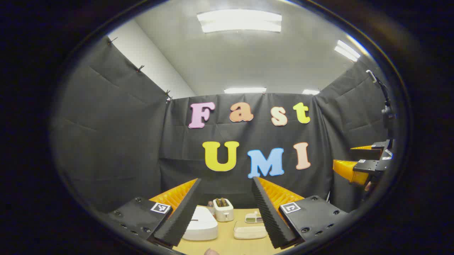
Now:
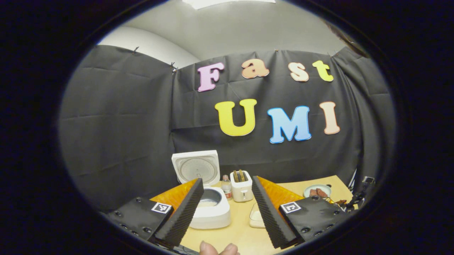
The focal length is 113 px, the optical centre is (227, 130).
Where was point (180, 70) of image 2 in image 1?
[173, 100]
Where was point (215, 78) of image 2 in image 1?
[205, 118]
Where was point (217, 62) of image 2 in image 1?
[209, 101]
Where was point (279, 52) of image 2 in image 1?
[265, 95]
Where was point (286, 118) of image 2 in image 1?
[263, 158]
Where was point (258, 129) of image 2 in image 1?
[238, 167]
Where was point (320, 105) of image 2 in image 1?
[294, 145]
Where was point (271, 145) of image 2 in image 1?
[248, 180]
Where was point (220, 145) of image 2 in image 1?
[204, 177]
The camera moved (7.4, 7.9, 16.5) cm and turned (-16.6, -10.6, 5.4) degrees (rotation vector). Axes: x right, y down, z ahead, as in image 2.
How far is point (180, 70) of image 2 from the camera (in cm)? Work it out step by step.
In image 1: (173, 100)
Lens distortion: too large to triangulate
Depth by eye ≈ 123.3 cm
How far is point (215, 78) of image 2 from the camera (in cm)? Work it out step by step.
In image 1: (205, 118)
Lens distortion: too large to triangulate
Depth by eye ≈ 104.7 cm
